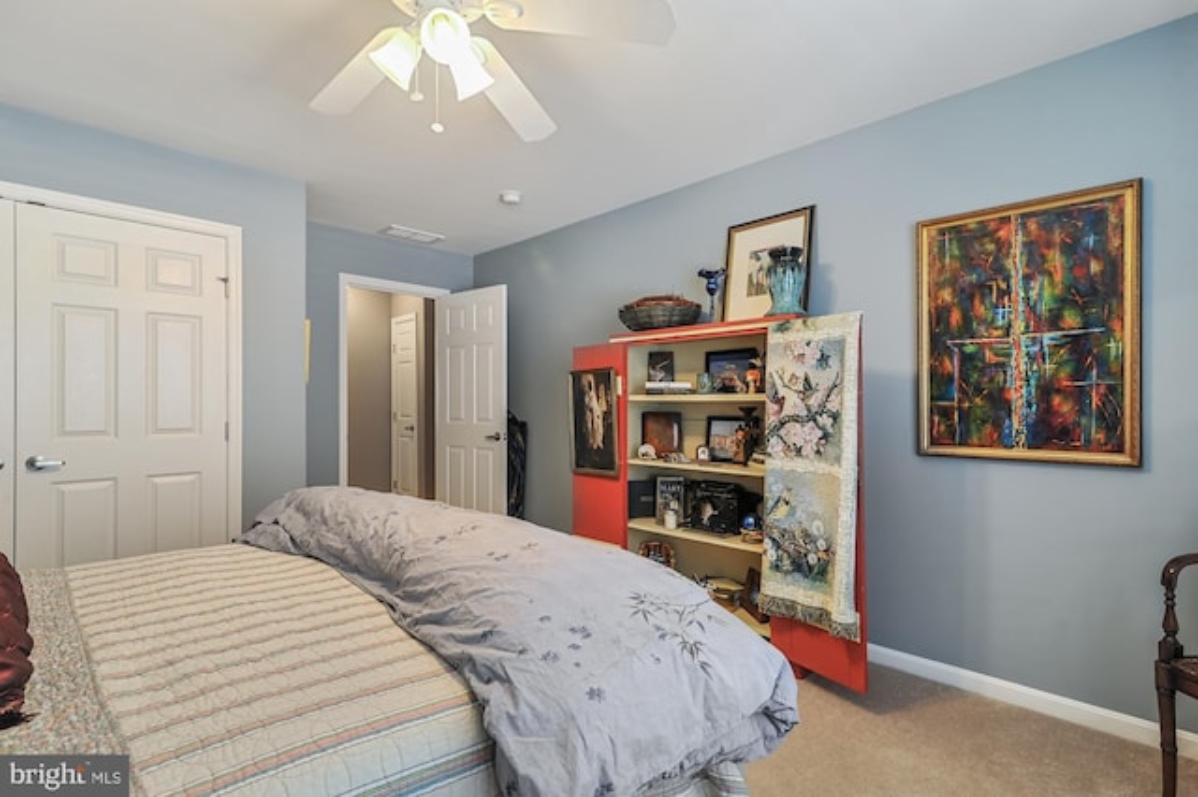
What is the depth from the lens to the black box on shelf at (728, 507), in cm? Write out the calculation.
Opposite edges: (686, 501), (760, 501)
Physical span across the line of sight ~ 38.3 cm
Span in the image = 760 - 686 = 74 px
Focal length ~ 620 px
Depth = focal length * physical span / span in the image = 620 * 38.3 / 74 = 320.9 cm
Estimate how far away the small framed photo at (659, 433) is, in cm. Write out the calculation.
Opposite edges: (661, 411), (661, 456)
Physical span across the line of sight ~ 26.1 cm
Span in the image = 456 - 411 = 45 px
Depth = focal length * physical span / span in the image = 620 * 26.1 / 45 = 359.6 cm
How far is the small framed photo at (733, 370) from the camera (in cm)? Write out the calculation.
Opposite edges: (704, 370), (761, 370)
Physical span across the line of sight ~ 29.7 cm
Span in the image = 761 - 704 = 57 px
Depth = focal length * physical span / span in the image = 620 * 29.7 / 57 = 323.1 cm
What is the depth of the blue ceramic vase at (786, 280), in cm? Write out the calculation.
Opposite edges: (784, 245), (787, 315)
Physical span across the line of sight ~ 32.0 cm
Span in the image = sqrt((787 - 784)**2 + (315 - 245)**2) = 70 px
Depth = focal length * physical span / span in the image = 620 * 32.0 / 70 = 283.4 cm
